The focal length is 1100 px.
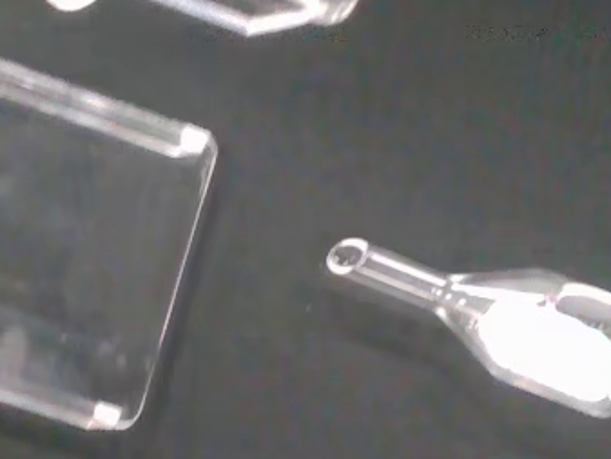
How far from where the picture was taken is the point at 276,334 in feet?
1.071

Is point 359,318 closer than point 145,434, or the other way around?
point 145,434

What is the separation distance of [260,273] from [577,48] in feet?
0.490

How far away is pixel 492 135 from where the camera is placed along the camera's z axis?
0.377 m

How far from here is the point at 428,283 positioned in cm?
34.4

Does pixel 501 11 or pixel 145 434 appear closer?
pixel 145 434

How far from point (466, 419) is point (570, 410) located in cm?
3.5

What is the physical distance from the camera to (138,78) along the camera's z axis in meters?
0.347

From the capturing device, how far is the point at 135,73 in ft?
1.141

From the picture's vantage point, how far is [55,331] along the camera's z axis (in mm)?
306

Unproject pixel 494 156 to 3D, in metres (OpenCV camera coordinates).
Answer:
(0.062, -0.024, 0.374)

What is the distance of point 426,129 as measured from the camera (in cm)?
37.1

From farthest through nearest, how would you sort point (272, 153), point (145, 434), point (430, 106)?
1. point (430, 106)
2. point (272, 153)
3. point (145, 434)

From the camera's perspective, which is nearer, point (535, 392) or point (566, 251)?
point (535, 392)

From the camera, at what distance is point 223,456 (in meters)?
0.307

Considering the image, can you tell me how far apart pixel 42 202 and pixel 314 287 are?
0.279 feet

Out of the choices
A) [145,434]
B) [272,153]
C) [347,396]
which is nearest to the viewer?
[145,434]

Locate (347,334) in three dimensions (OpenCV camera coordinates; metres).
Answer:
(0.013, 0.032, 0.333)

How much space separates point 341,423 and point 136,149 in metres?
0.103

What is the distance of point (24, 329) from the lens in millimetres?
304

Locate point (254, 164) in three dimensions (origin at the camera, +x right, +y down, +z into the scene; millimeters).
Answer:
(-16, -20, 347)

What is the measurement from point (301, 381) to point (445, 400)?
0.147 ft
